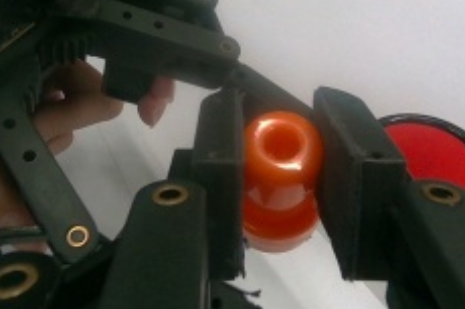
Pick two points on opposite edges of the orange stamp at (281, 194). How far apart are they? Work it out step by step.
True size ≈ 3.0 cm
Edge pixels: (280, 249), (285, 112)
Size in the image = √((285 − 280)² + (249 − 112)²) = 137 px
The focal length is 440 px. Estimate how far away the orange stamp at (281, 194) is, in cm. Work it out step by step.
Distance = focal length × true size / size in the image = 440 × 3.0 / 137 = 9.6 cm
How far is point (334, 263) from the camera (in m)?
0.189
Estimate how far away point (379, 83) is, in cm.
27.3
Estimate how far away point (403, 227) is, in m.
0.069
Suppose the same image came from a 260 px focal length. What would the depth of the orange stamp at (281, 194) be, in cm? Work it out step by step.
Distance = focal length × true size / size in the image = 260 × 3.0 / 137 = 5.7 cm
